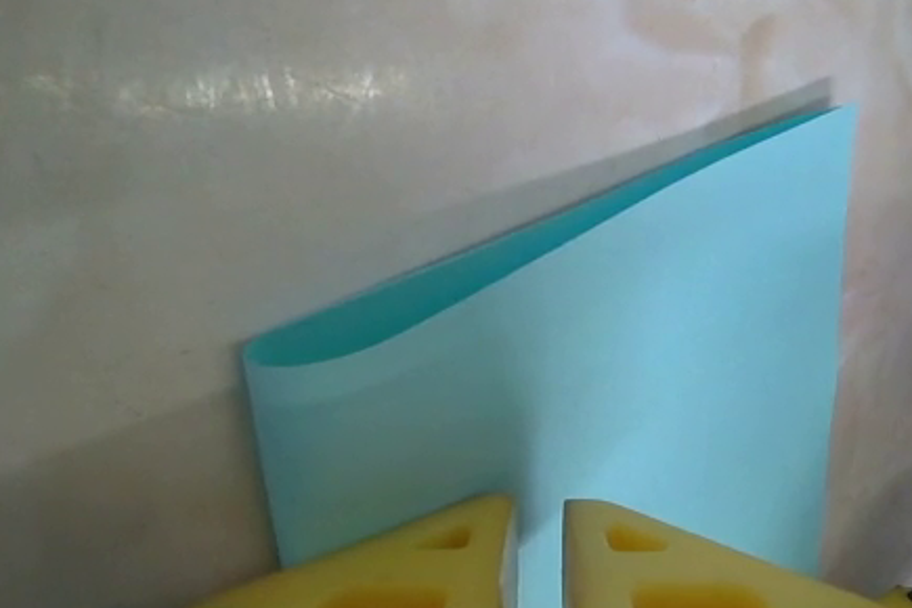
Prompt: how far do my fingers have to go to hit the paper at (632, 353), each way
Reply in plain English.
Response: Your fingertips get to the paper at (632, 353) if you move the hand 0.012 metres right, 0.013 metres up and 0.018 metres forward.

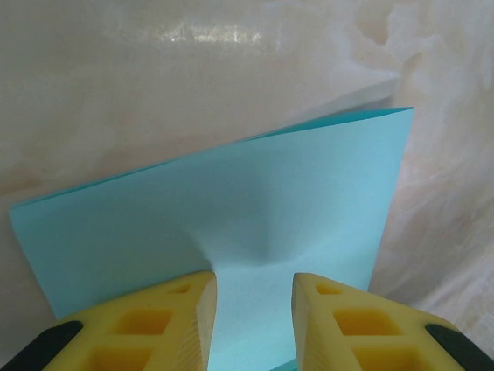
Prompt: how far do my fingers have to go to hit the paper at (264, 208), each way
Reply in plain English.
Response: Your fingertips get to the paper at (264, 208) if you move the hand 0.003 metres right, 0.022 metres up and 0.007 metres forward.

